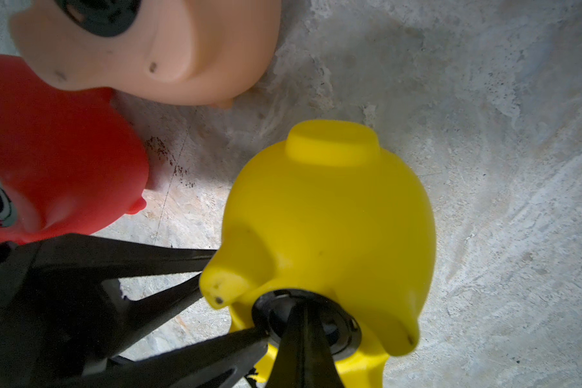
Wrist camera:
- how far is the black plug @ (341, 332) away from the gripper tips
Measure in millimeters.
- approx. 19 mm
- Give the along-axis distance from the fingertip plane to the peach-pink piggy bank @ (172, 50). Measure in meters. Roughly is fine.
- approx. 0.02 m
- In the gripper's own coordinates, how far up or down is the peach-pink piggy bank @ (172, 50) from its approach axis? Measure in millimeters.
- up 95 mm
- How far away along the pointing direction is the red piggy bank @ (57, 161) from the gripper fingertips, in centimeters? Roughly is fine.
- approx. 6 cm
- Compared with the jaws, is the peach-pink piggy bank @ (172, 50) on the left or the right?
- left
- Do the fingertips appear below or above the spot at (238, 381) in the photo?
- above
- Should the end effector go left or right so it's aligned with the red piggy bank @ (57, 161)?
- left
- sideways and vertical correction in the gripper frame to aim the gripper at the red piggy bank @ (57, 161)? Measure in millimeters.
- left 142 mm, then up 46 mm
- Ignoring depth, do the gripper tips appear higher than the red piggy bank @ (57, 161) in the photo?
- no
